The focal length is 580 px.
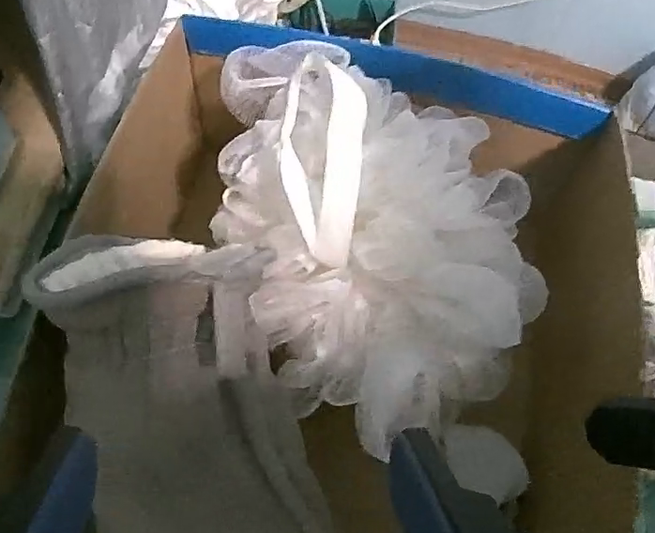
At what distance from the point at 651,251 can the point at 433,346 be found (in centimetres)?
18.3

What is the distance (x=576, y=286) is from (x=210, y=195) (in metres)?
0.211

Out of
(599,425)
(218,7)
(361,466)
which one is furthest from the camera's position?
(218,7)

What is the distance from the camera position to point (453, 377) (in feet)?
0.684

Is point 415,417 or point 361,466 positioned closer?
point 415,417

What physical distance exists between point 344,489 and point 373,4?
128.8 centimetres

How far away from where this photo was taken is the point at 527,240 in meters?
0.331

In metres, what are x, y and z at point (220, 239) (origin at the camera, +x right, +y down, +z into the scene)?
(-0.044, -0.011, 0.235)

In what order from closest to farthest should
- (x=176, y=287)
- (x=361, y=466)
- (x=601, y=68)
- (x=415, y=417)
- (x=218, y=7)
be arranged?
1. (x=176, y=287)
2. (x=415, y=417)
3. (x=361, y=466)
4. (x=218, y=7)
5. (x=601, y=68)

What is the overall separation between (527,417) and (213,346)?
0.188m

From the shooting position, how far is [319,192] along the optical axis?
0.685 ft

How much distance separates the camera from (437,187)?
0.223 m

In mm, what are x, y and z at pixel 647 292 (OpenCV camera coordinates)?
(189, 13, 298)

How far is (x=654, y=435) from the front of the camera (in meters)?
0.112

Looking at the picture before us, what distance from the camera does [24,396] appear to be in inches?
7.04

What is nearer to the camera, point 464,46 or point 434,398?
point 434,398

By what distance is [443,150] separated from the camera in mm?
235

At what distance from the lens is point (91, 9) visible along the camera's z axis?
0.960 ft

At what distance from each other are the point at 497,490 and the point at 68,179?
280mm

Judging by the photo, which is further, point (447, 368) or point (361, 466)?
point (361, 466)

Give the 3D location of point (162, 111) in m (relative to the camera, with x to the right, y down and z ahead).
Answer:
(-0.078, -0.076, 0.262)

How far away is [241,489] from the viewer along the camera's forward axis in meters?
0.206

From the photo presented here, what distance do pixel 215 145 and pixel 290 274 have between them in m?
0.151
